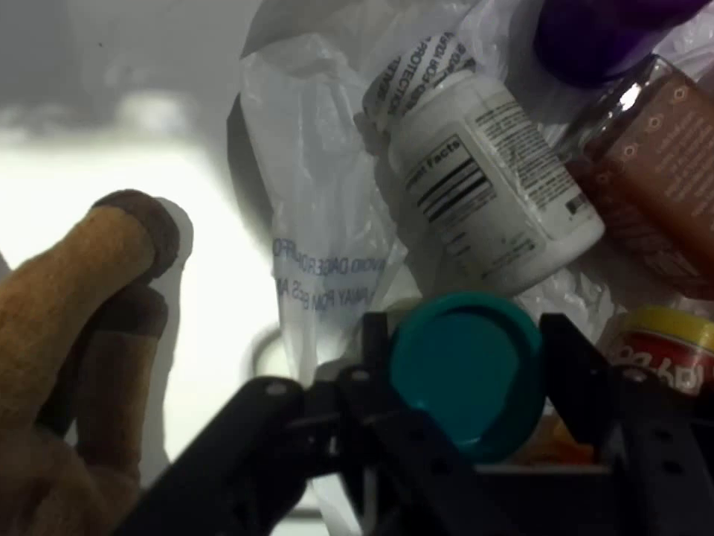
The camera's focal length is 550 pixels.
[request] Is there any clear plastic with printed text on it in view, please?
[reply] Yes, there is clear plastic with printed text on it.
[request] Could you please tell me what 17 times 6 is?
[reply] 17 times 6 is 102.
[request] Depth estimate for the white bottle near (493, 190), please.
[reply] Approx. 6.5 inches.
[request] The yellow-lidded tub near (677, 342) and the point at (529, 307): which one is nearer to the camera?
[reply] The yellow-lidded tub near (677, 342).
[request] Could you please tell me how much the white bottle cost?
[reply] Can't tell from the photo.
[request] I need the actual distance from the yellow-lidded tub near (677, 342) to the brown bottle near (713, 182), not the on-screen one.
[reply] Approx. 2.0 inches.
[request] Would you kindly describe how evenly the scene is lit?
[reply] The lighting is uneven, with a very bright patch on the left and darker areas elsewhere.
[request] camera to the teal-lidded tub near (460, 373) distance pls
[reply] Approx. 6.2 inches.
